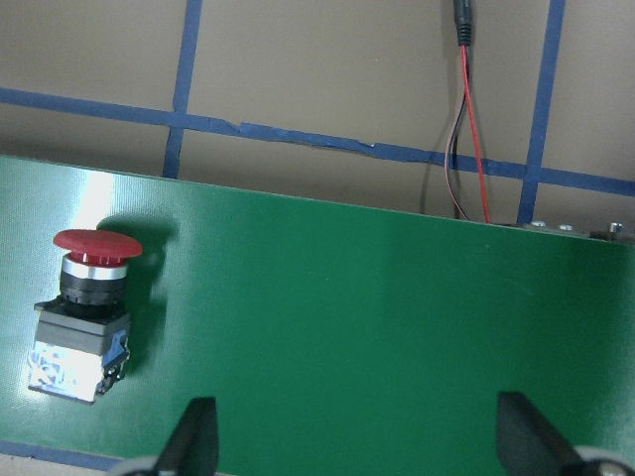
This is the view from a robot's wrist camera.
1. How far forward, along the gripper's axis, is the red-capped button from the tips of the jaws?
Around 6 cm forward.
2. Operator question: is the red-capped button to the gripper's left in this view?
Yes
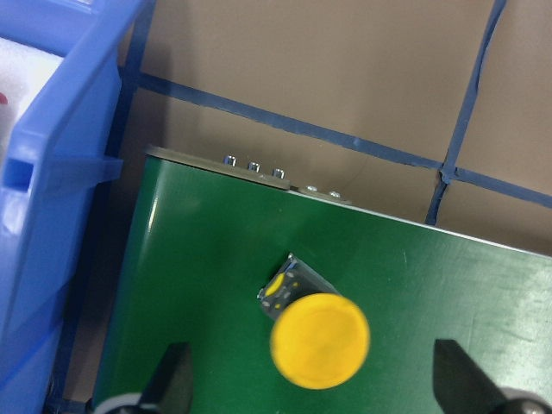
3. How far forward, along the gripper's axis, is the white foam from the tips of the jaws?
Around 9 cm forward.
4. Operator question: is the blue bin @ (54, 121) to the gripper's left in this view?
Yes
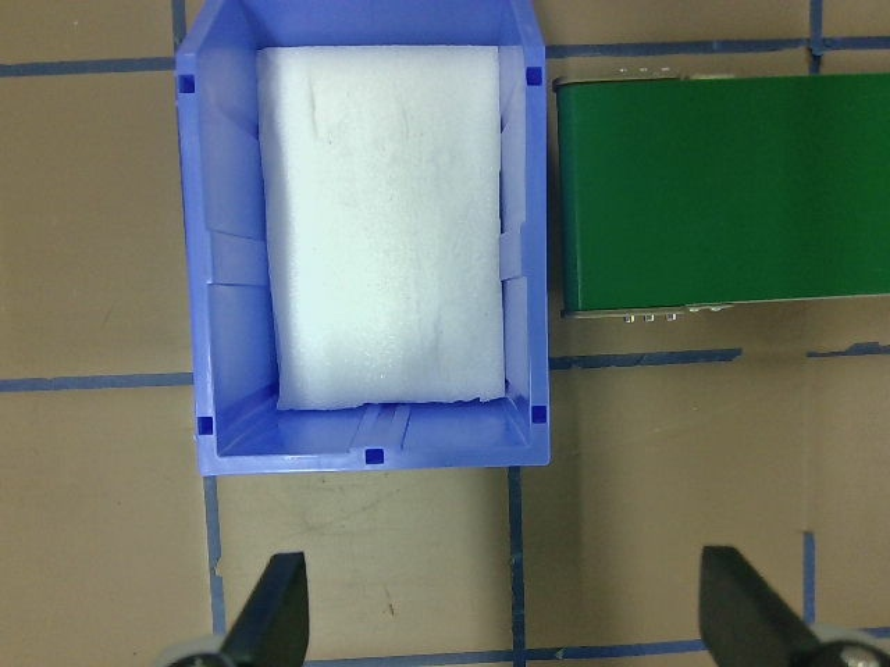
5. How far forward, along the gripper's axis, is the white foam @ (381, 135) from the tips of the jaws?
Around 32 cm forward.
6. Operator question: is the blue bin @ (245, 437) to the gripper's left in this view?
Yes
